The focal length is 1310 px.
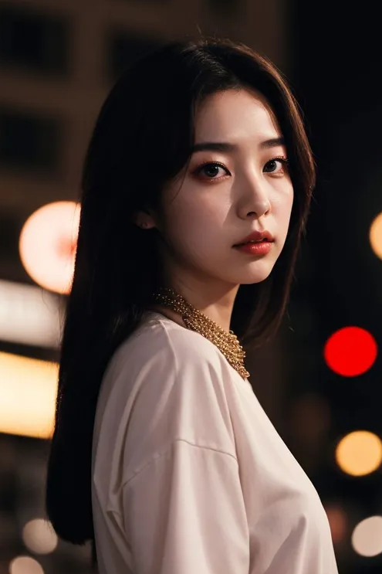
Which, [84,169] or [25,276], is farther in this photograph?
[25,276]

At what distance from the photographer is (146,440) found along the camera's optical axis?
2032mm

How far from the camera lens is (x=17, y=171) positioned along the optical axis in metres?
39.0

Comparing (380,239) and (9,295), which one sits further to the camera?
(9,295)

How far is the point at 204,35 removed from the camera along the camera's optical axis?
8.57 ft

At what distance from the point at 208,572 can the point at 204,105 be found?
0.83 meters

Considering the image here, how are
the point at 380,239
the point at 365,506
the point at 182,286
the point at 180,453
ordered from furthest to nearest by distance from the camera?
the point at 365,506 > the point at 380,239 > the point at 182,286 > the point at 180,453

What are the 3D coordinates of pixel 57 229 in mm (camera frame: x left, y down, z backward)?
(2375, -1029, -23254)

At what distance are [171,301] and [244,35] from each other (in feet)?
136

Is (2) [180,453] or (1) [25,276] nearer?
(2) [180,453]

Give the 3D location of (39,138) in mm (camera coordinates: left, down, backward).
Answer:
(4615, -4520, -39913)

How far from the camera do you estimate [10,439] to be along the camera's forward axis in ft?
114

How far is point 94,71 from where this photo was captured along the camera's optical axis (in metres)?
41.0

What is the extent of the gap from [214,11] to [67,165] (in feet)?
25.9

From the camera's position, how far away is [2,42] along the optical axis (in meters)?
39.2

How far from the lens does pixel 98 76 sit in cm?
4116

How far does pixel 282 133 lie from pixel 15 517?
110 feet

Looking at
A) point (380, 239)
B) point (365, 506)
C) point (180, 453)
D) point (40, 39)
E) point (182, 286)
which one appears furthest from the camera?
point (365, 506)

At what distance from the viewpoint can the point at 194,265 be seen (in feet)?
7.76

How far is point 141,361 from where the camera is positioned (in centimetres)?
214

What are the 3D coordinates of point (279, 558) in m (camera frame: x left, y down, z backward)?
(-0.14, 0.43, -2.09)

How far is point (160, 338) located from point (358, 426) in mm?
48528

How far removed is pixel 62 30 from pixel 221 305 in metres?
39.3
